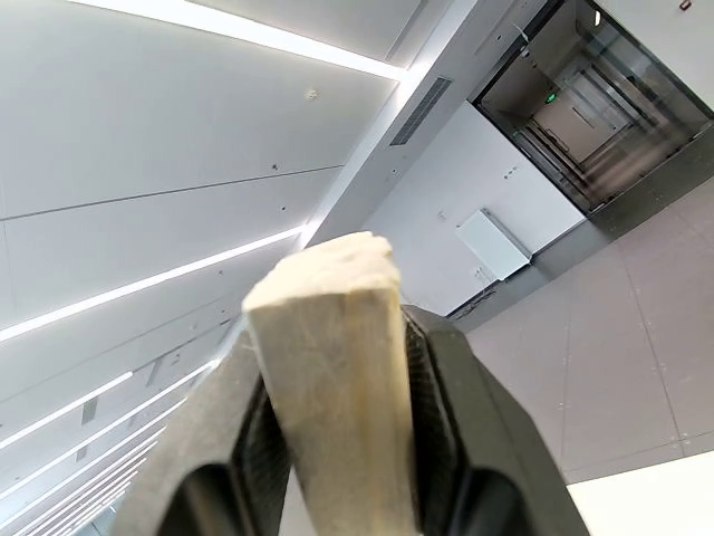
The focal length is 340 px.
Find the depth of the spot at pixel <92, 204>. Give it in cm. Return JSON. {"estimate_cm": 157.3}
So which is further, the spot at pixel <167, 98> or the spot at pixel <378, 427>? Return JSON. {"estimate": "spot at pixel <167, 98>"}
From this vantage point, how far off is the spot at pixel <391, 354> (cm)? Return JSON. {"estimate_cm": 6.0}
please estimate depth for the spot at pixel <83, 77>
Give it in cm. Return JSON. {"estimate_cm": 118.5}
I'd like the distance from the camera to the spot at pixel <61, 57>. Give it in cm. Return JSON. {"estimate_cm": 110.8}
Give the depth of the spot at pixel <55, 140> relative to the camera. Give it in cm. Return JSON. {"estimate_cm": 125.9}
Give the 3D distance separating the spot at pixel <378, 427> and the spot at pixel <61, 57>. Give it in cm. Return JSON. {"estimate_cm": 164.5}
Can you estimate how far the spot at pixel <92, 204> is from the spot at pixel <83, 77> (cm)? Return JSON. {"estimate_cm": 58.8}
